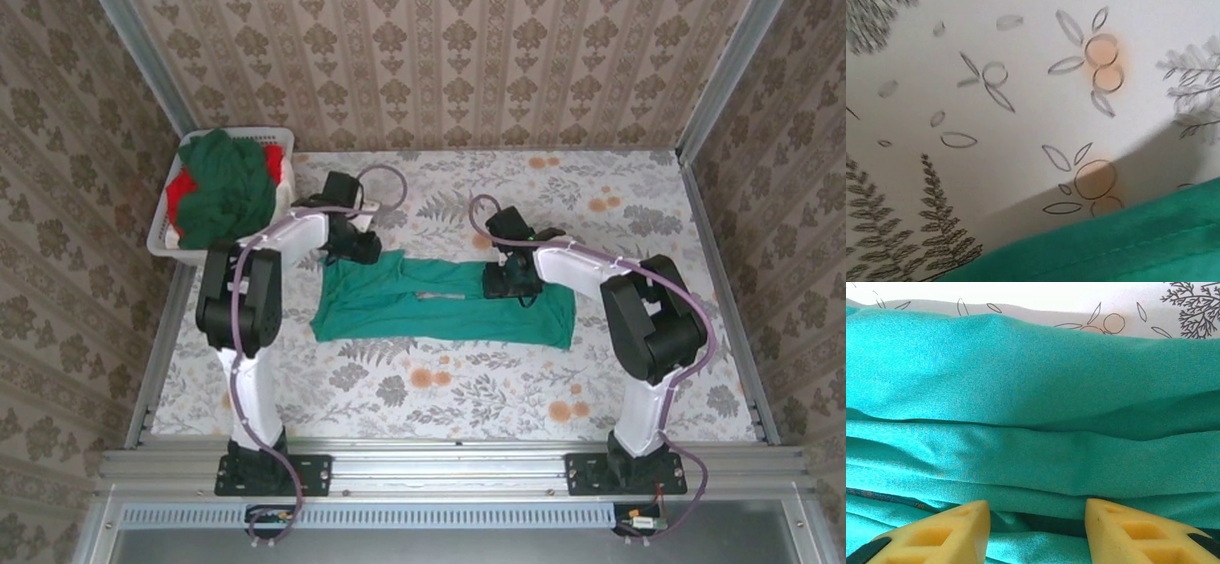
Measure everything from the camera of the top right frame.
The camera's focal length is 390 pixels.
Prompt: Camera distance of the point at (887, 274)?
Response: about 0.106 m

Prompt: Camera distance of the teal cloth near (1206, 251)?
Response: about 0.100 m

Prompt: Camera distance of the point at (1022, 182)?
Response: about 0.111 m

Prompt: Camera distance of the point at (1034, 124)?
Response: about 0.111 m

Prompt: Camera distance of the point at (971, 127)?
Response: about 0.109 m

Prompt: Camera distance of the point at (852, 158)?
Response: about 0.106 m

